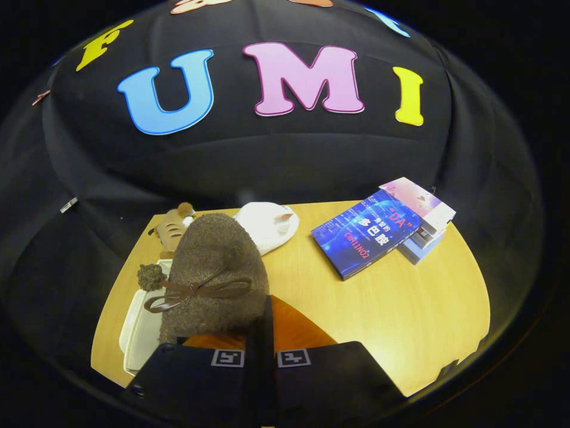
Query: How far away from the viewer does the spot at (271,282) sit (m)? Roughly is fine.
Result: approximately 0.43 m
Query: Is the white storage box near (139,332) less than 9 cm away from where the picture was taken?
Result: no
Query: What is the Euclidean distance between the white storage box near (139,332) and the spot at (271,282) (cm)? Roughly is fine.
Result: approximately 31 cm
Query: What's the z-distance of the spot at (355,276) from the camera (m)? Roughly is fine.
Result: approximately 0.43 m
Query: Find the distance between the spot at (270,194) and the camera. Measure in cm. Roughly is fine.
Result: approximately 73 cm
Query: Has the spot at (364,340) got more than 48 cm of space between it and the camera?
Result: no
